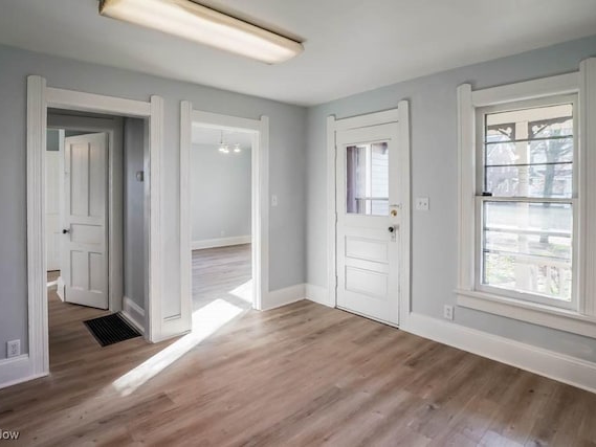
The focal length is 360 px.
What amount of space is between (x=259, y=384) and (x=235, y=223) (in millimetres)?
6817

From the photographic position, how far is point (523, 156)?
111 inches

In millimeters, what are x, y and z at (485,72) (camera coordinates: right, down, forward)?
(1521, -1224, 2900)

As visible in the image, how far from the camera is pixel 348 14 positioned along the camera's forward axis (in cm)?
211

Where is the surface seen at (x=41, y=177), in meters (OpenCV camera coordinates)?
(-1.90, -0.34, 2.62)

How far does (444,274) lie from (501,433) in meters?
1.40

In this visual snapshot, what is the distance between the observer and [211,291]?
491 cm

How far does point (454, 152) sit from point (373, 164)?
34.3 inches

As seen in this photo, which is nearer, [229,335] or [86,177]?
[229,335]

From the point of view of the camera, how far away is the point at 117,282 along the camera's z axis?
410cm

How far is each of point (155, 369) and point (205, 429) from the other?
0.91 meters

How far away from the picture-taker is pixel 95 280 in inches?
166

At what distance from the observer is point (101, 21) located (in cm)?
215

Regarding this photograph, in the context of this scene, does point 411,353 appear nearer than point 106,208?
Yes

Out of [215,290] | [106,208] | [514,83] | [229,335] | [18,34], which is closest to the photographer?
[18,34]

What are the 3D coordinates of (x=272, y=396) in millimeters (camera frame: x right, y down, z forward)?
(-171, 1169, 2411)

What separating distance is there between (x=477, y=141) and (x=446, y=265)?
1096 millimetres

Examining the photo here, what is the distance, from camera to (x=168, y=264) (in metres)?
3.31

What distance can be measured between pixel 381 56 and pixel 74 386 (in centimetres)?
334

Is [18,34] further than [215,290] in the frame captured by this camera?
No

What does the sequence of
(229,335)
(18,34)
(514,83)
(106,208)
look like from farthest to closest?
(106,208) > (229,335) > (514,83) > (18,34)

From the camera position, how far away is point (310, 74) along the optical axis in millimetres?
3188

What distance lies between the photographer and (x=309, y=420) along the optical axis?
2.15 meters
